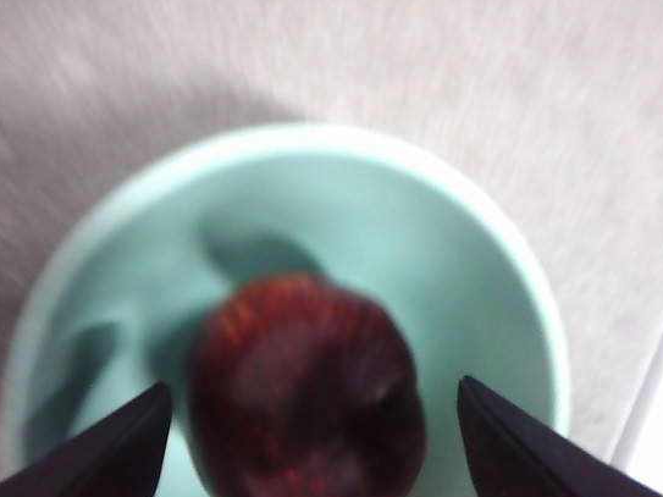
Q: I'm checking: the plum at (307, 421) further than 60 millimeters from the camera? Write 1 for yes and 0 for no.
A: 1
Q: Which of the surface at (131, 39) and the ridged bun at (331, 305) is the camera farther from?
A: I don't see a ridged bun.
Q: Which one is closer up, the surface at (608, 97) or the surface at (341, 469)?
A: The surface at (341, 469)
